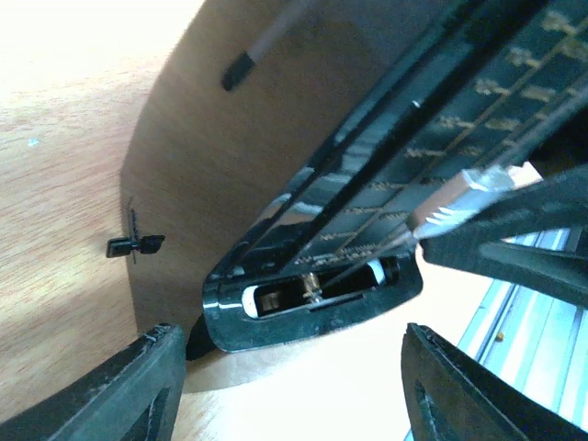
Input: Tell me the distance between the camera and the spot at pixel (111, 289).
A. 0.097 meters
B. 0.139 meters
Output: B
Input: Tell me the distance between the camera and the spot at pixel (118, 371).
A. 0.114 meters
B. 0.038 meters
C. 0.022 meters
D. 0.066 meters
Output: D
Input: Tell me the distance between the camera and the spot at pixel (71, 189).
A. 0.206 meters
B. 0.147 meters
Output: B
